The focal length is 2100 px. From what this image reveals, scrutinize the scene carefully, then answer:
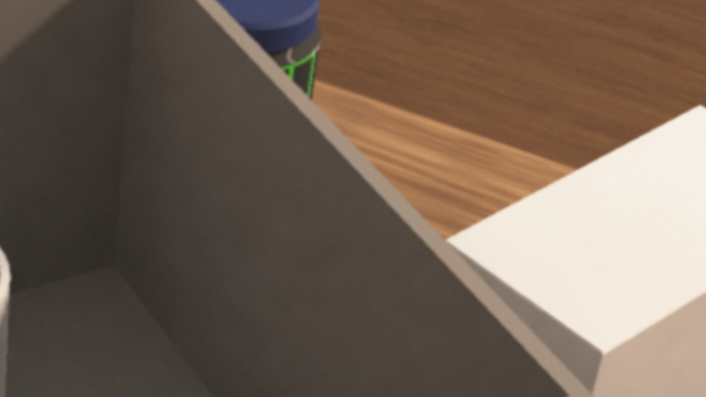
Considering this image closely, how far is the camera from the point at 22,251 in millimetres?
891

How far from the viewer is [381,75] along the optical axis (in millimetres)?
2340

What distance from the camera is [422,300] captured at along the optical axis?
0.71 meters

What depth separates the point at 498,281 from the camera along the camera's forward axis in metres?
0.81

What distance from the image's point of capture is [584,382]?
2.612ft

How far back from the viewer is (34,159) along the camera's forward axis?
0.86 metres

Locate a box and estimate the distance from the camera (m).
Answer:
(667,280), 0.823 m

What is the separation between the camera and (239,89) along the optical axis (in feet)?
2.57

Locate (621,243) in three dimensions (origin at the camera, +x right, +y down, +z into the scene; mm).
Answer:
(106, 18, 838)

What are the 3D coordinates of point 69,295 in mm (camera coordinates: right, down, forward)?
(-123, 42, 907)

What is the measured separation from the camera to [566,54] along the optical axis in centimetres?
242.4
